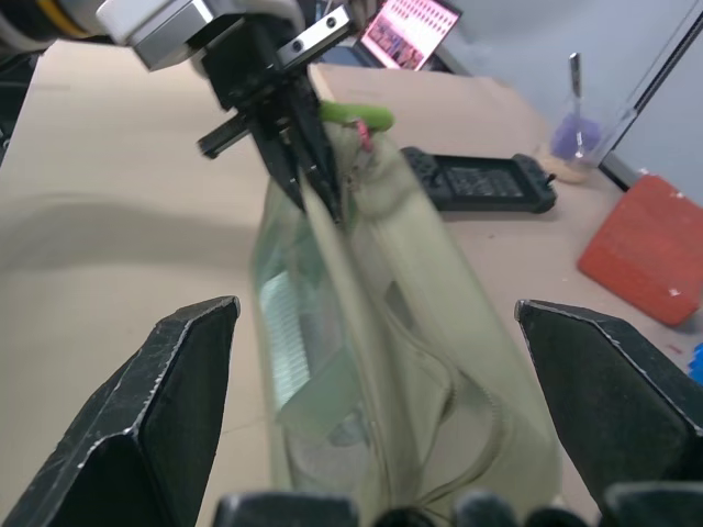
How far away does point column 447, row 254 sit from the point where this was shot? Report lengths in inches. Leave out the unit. 8.3
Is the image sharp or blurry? Somewhat blurry
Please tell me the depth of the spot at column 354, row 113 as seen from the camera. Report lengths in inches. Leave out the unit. 10.1
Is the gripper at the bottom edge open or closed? The gripper is open.
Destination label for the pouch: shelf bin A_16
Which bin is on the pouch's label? A_16
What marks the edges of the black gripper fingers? Pale scuffs and worn edges
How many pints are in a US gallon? 8 pints
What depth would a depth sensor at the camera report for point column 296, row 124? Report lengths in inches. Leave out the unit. 8.9
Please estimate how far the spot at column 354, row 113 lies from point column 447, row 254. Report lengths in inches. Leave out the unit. 4.2
